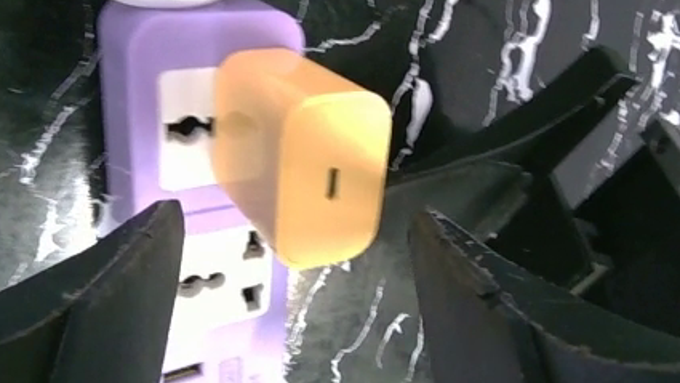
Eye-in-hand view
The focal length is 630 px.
end effector tip to the orange plug distance (mm) = 21
